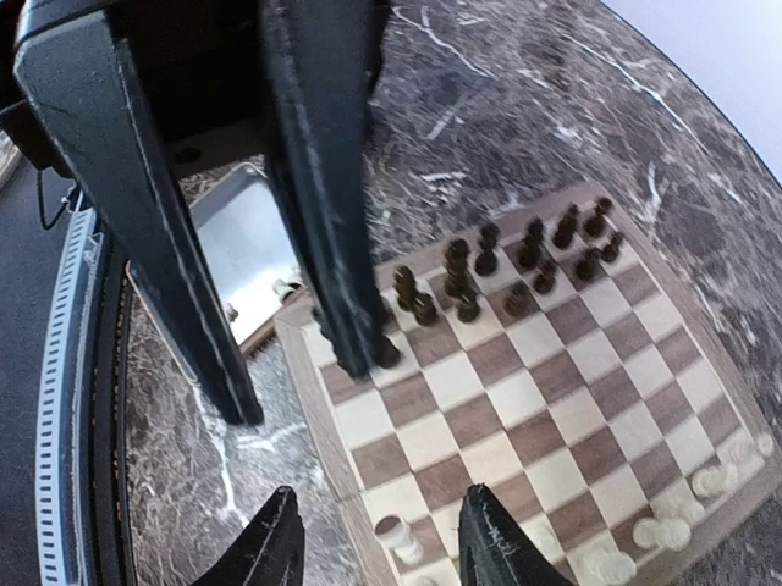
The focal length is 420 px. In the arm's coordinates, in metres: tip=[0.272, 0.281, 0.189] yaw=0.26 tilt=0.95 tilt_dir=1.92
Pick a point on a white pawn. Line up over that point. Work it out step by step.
White pawn: at (666, 534)
Spot straight below the gripper: (413, 503)
Error right in the image ≈ 0.134 m
Error up in the image ≈ -0.033 m
Image right, in the arm's axes = (cos(yaw), sin(yaw)) = (cos(0.26), sin(0.26)) = (0.966, 0.257)
Image up, in the arm's axes = (-sin(yaw), cos(yaw)) = (-0.257, 0.966)
Move = error right · image right + error up · image up = 0.134 · (0.966, 0.257) + (-0.033) · (-0.257, 0.966) = (0.138, 0.003) m
Goal = tip + move = (0.272, 0.281) + (0.138, 0.003) = (0.410, 0.284) m
Length of the move = √(0.138² + 0.003²) = 0.138 m
Lined up before the move (within 0.02 m)? 0.138 ≥ 0.02, so no
